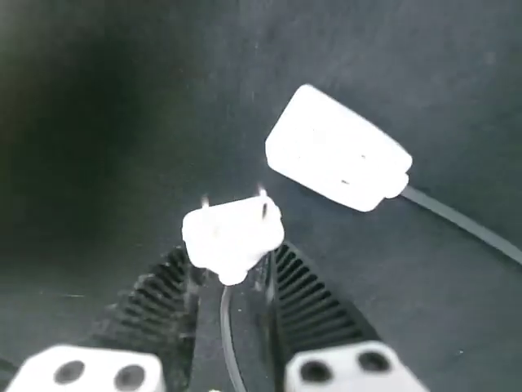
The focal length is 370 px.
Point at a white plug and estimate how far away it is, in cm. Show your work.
Pixel: (227, 237)
Edge pixels: (193, 264), (272, 201)
Apparent size = √((272 - 193)² + (264 - 201)²) = 101 px
Real size ≈ 3.0 cm
Depth = focal length × real size / apparent size = 370 × 3.0 / 101 = 11.0 cm
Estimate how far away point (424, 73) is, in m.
0.136
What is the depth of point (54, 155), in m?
0.156
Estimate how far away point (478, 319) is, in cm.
18.6
